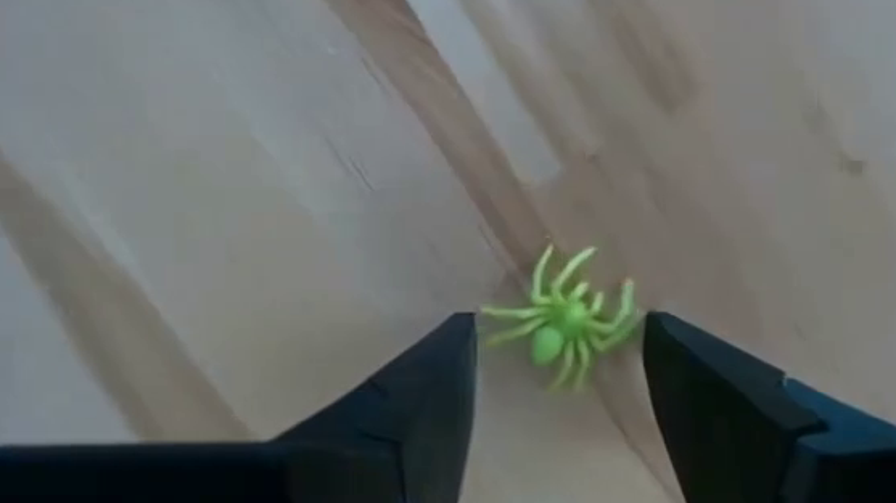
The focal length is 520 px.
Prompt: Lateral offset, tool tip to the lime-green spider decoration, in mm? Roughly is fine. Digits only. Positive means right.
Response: -1

